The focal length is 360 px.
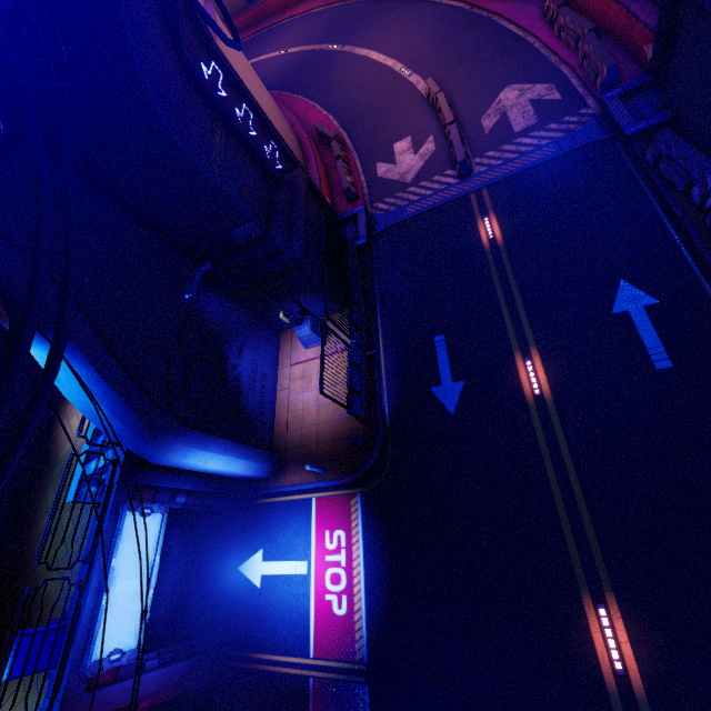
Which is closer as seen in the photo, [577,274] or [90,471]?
[90,471]

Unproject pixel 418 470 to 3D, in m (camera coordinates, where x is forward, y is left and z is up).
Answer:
(11.12, -1.96, -3.60)

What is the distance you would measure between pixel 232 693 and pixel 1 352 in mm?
14539

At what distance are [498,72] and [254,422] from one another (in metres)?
19.4

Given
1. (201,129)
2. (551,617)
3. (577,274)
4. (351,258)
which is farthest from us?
(351,258)

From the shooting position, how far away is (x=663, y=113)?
11.6 m

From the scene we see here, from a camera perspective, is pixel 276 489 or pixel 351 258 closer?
pixel 276 489

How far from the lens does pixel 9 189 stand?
8.03 m

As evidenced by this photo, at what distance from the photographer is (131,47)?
7.29m

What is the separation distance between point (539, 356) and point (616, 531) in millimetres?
4828

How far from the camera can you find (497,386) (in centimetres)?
1104

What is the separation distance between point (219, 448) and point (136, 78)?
9.58 m

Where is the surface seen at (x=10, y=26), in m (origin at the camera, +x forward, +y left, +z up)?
(6.03, 5.85, 5.59)

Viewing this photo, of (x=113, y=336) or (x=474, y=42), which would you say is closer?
(x=113, y=336)

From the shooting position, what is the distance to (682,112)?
435 inches

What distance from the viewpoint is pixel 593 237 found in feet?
37.8

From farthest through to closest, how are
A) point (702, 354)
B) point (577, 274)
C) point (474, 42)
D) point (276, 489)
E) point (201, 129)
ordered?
point (474, 42), point (276, 489), point (577, 274), point (201, 129), point (702, 354)

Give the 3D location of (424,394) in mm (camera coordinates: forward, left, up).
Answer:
(12023, -2348, -1334)

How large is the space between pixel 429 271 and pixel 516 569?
33.2ft

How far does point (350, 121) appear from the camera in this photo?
2117cm

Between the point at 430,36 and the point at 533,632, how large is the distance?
1110 inches

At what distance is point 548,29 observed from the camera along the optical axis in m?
16.2

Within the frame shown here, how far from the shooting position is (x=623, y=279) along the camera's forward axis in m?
10.6
